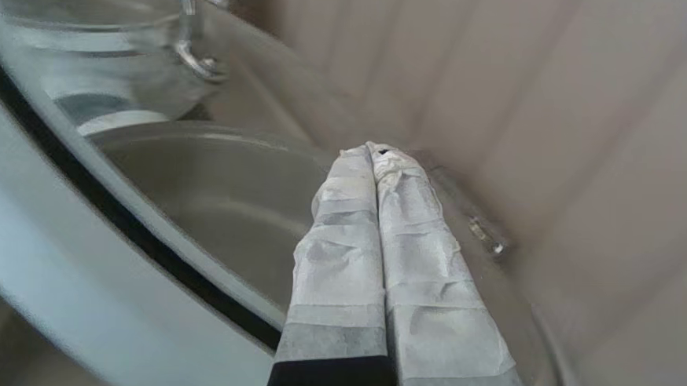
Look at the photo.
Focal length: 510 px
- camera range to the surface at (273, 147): 378 millimetres
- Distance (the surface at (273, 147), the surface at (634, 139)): 238 millimetres
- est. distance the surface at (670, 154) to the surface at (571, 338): 147 millimetres
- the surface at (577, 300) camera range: 349 millimetres
